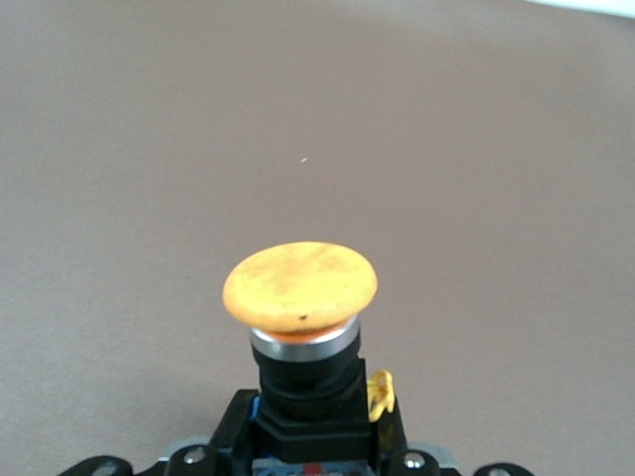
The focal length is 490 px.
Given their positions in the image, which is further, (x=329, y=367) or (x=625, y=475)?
(x=625, y=475)

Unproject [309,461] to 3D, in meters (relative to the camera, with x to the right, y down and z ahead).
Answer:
(-0.002, 0.060, 0.128)

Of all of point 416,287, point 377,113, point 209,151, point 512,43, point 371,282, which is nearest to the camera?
point 371,282

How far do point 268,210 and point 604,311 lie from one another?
7.48 inches

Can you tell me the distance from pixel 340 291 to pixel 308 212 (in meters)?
0.173

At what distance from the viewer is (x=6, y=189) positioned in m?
0.300

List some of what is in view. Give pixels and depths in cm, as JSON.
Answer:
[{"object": "round orange cap", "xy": [299, 285], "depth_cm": 11.9}]

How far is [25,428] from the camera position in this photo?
209 millimetres

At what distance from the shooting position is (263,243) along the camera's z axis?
27.3 cm

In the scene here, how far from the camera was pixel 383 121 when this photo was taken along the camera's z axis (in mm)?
340

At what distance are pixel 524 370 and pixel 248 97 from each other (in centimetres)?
25.9

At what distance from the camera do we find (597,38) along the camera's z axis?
413 mm

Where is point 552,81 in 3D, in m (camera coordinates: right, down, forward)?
(0.183, -0.122, 0.372)

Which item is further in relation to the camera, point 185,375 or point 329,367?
point 185,375

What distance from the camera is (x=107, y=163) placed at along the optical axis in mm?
315

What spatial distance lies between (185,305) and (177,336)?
1.8cm

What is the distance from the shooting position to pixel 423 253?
10.51 inches

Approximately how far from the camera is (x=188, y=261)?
0.265m
